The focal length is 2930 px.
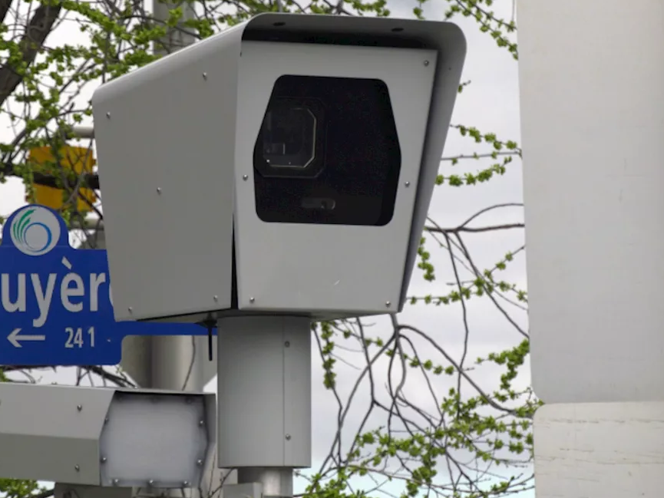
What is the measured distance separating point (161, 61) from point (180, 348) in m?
5.86

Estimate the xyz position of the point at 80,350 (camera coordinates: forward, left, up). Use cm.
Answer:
(772, 66, -27)

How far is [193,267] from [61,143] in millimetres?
7251

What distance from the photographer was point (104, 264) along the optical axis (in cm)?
780

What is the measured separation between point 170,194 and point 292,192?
255 millimetres

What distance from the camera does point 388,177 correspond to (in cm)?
558

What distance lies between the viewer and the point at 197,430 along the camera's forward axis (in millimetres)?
6327

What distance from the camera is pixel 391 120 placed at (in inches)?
219

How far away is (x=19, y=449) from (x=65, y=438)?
0.99 ft

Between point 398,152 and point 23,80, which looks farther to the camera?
point 23,80

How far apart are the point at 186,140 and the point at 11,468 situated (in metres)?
1.39

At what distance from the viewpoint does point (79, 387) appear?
633cm

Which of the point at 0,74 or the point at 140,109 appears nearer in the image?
the point at 140,109

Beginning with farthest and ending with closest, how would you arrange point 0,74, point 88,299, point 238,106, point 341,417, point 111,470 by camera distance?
point 0,74, point 341,417, point 88,299, point 111,470, point 238,106

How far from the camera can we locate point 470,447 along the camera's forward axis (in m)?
11.5

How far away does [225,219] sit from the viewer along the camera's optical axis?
209 inches

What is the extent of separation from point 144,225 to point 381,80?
1.85 ft

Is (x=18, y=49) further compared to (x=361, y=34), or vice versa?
(x=18, y=49)

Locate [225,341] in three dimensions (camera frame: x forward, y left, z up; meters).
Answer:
(5.67, 0.21, -0.18)

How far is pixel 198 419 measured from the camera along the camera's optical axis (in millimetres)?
6331

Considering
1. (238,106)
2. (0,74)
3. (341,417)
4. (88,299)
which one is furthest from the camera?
(0,74)

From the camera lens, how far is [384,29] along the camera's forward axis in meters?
5.45

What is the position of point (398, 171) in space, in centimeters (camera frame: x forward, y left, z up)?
(558, -13, 15)
